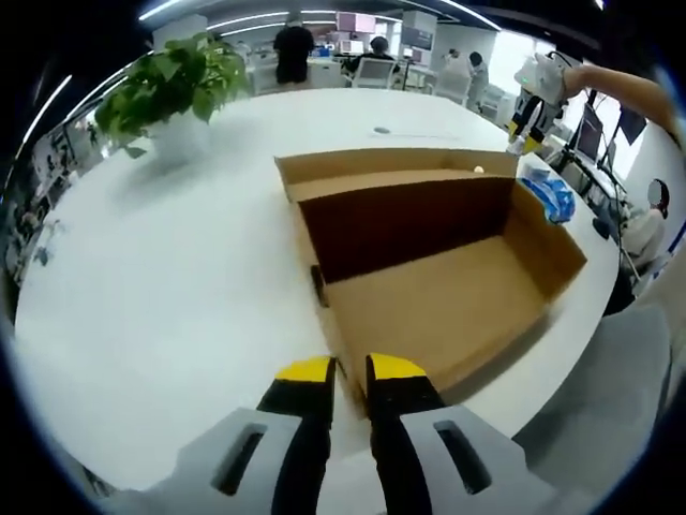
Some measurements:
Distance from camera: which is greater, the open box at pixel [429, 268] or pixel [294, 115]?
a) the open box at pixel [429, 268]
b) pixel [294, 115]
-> b
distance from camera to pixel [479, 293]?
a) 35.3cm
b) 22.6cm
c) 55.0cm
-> b
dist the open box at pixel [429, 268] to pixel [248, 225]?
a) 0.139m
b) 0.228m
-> b
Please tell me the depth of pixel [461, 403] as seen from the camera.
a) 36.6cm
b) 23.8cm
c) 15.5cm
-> c
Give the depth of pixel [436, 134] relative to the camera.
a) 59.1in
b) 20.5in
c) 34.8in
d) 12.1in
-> b
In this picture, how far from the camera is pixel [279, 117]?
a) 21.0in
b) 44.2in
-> a
